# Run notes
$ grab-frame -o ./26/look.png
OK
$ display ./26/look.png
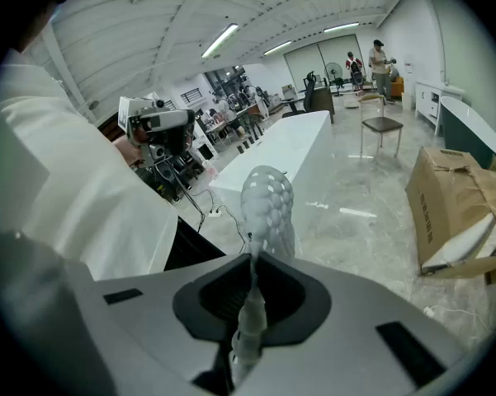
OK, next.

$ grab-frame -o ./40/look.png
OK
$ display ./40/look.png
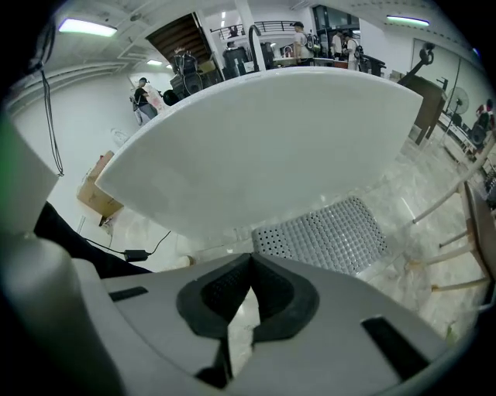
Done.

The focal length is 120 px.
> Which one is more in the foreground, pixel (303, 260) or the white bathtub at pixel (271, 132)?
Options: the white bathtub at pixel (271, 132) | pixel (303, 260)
the white bathtub at pixel (271, 132)
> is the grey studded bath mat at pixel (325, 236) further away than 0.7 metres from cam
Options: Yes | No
No
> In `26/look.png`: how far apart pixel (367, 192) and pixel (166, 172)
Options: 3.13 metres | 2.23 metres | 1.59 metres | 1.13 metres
3.13 metres
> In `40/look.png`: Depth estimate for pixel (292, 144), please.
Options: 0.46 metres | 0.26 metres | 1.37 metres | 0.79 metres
0.26 metres
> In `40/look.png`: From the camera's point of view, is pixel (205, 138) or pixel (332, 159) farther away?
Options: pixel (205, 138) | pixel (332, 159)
pixel (332, 159)
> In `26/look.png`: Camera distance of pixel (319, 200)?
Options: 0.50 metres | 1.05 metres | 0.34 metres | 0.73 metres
1.05 metres
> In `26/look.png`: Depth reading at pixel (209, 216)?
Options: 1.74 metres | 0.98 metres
1.74 metres
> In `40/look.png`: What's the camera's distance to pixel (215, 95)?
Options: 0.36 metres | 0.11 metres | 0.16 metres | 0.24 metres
0.16 metres
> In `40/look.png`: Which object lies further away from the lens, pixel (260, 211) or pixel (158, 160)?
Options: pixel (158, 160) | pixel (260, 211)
pixel (260, 211)
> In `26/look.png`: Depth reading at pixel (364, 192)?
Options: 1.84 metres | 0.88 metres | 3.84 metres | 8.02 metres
0.88 metres
